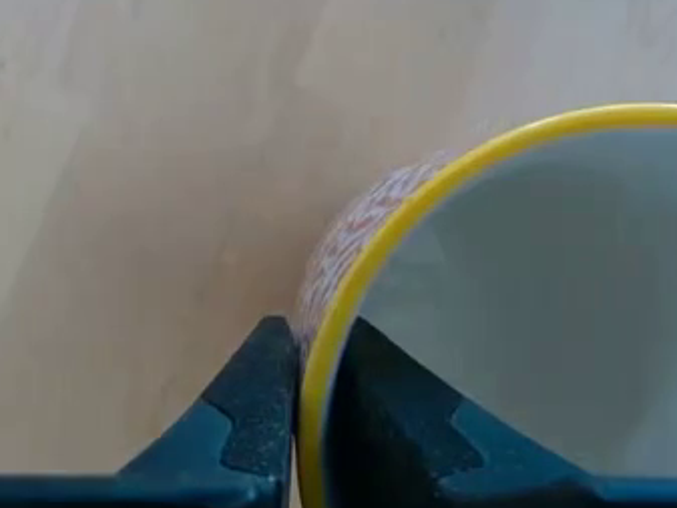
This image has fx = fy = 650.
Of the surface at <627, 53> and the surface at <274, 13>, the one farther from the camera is the surface at <627, 53>.
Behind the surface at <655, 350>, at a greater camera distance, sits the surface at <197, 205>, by 0.04 metres.
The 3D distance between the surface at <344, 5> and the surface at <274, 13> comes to 0.02 metres.
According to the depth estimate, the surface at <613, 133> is 0.09 metres from the camera.
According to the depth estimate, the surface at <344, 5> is 0.19 metres from the camera.
